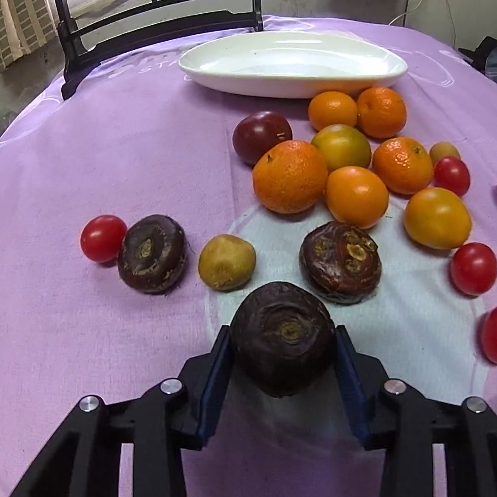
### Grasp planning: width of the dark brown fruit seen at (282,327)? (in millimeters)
42 millimeters

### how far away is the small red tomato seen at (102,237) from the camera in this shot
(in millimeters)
133 millimeters

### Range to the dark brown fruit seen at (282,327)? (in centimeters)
10.5 centimeters

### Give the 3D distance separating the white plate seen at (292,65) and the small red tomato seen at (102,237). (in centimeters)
29.8 centimeters

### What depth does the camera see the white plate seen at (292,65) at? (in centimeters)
28.4 centimeters

